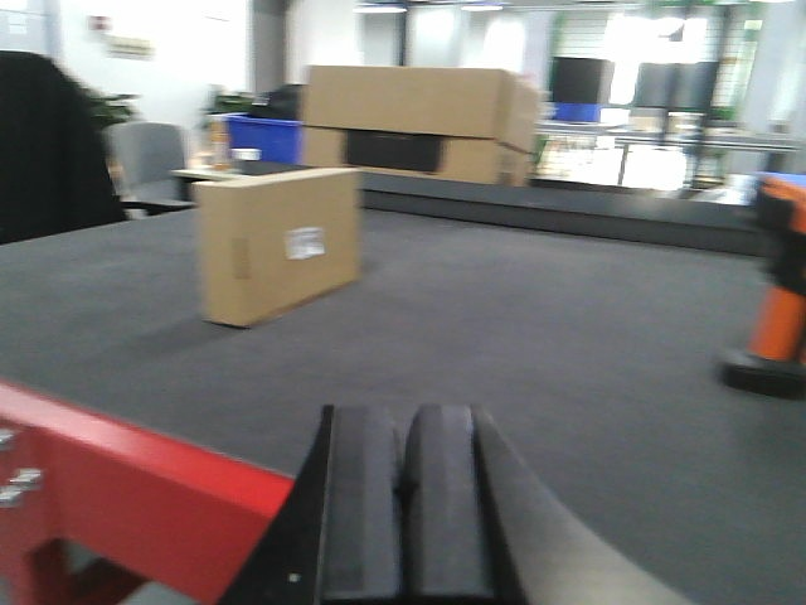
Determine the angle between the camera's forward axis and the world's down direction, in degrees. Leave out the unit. 70
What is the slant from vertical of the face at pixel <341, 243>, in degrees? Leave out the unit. 3
